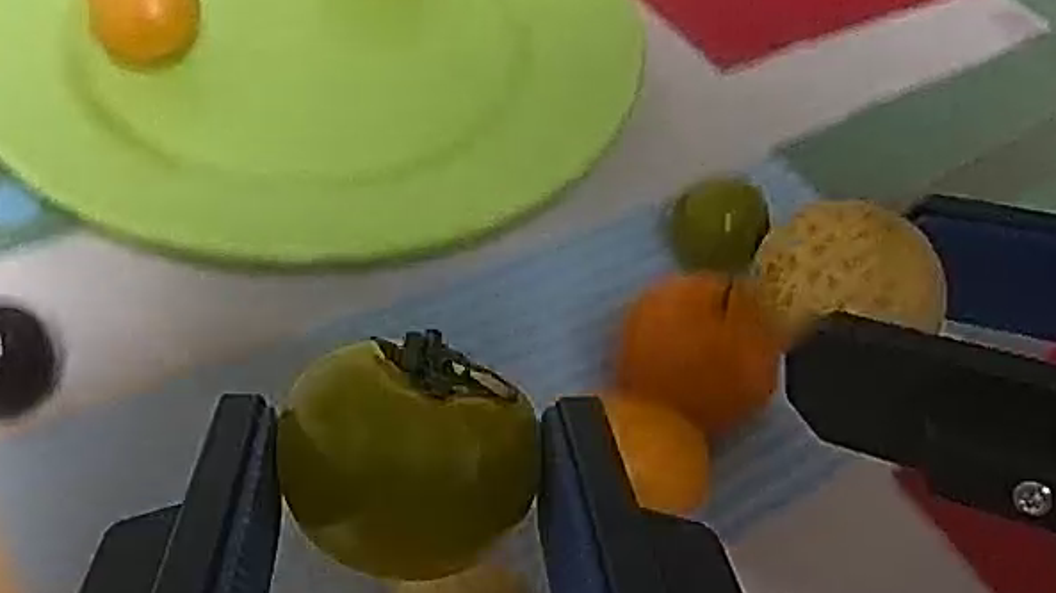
Would nudging the camera rightward bring the green plate at pixel (335, 118) closer to the middle of the view? -> no
Scanning the photo from its left edge to its right, does the centre come after or before the green plate at pixel (335, 118)? -> after
